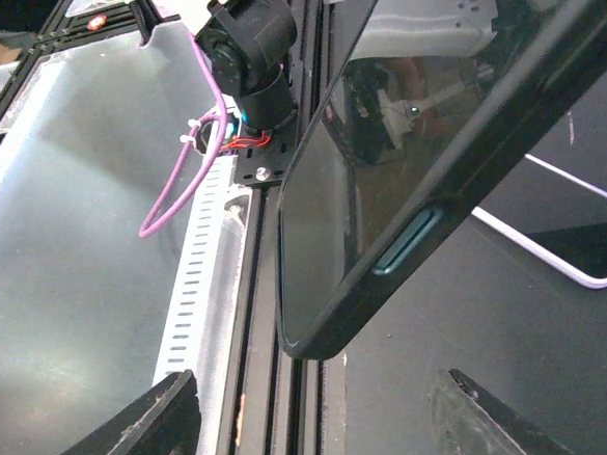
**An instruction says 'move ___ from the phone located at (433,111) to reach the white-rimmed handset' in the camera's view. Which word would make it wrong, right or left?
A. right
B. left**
B

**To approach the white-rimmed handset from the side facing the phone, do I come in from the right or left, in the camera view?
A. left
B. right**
A

